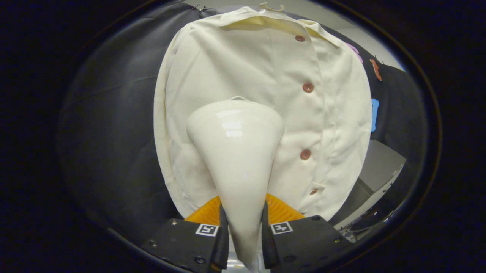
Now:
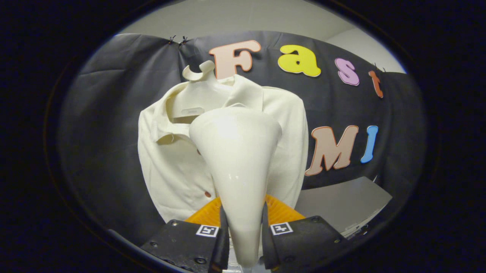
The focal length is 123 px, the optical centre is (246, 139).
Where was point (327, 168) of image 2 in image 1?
hidden
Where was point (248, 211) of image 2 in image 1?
moved
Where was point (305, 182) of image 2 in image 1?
hidden
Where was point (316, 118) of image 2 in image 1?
hidden
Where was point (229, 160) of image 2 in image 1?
moved
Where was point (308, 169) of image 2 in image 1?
hidden
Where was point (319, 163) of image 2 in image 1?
hidden
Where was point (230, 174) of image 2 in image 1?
moved
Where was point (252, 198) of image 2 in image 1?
moved
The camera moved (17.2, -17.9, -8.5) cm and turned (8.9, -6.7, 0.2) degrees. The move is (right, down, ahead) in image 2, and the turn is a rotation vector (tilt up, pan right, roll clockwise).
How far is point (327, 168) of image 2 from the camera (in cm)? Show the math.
In image 1: hidden, so can't triangulate
Depth ≈ 56.5 cm
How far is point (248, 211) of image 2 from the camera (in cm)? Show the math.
In image 1: it moved, so can't triangulate
Depth ≈ 9.1 cm
